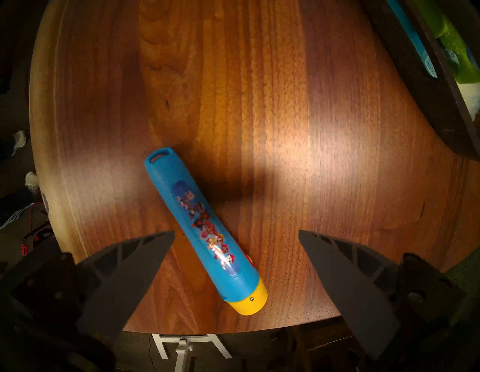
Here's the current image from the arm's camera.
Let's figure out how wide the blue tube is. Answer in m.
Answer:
I'd put it at 0.027 m.
